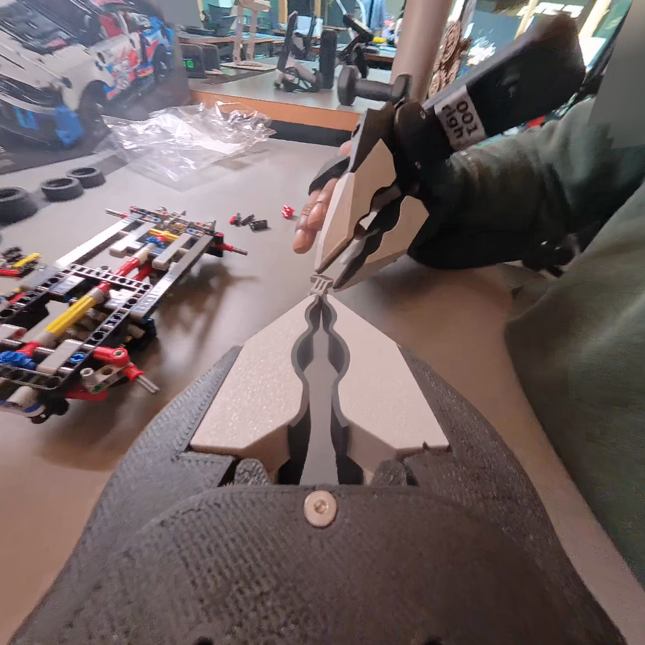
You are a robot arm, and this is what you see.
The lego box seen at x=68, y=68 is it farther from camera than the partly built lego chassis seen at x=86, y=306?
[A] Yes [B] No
A
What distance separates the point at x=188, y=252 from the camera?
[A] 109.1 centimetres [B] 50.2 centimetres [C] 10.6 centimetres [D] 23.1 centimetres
D
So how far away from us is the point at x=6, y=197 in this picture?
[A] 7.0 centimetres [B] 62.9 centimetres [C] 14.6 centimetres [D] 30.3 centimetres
D
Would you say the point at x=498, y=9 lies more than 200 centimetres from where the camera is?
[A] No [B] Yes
B
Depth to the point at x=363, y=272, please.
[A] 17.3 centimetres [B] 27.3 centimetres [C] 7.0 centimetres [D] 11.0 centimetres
A
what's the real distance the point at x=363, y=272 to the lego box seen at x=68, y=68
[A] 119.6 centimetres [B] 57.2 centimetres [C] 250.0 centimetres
B
